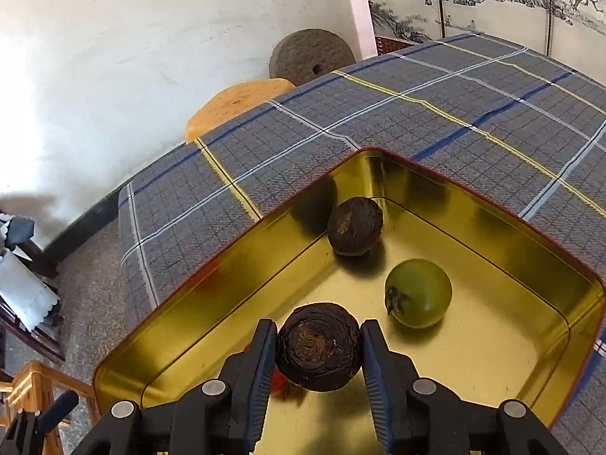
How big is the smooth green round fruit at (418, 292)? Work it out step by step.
Physical size ≈ 3.7 cm
Edge pixels: (418, 258), (418, 329)
Size in the image = 329 - 258 = 71 px
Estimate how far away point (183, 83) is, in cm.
122.0
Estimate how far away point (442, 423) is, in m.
0.057
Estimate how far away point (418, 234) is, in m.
0.201
